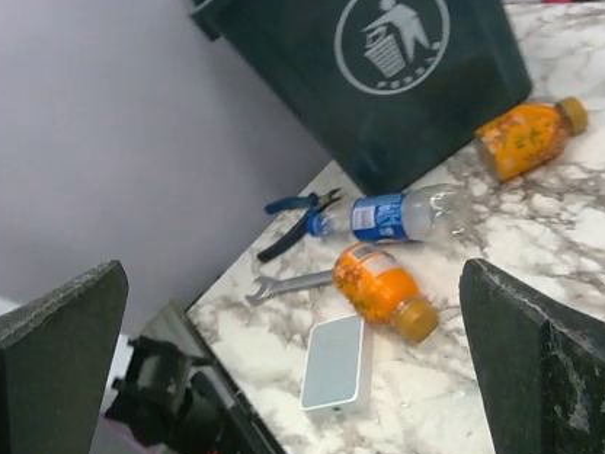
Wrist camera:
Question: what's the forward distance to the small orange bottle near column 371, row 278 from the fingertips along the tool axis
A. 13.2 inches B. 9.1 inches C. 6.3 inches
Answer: B

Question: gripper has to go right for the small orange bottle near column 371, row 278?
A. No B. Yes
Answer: B

